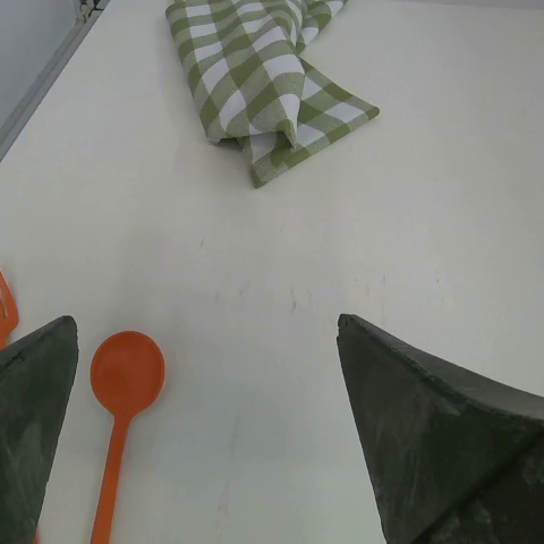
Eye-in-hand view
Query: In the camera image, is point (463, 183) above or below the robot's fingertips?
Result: Above.
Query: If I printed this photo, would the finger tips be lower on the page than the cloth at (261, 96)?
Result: Yes.
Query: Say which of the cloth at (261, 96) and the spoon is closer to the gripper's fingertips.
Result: The spoon.
